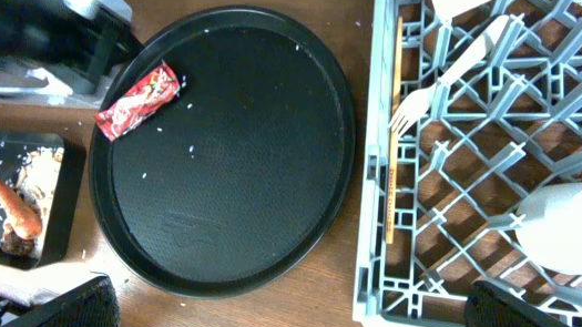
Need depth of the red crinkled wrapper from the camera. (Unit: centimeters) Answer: approximately 47.4 centimeters
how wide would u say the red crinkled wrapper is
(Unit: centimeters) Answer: approximately 4.2 centimeters
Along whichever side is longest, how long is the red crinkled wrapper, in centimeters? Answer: approximately 12.3 centimeters
